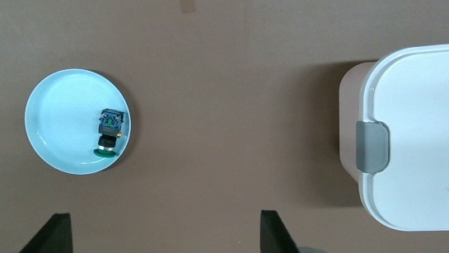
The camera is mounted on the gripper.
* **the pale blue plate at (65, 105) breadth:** 18.2 cm
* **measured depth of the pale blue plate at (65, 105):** 56.2 cm
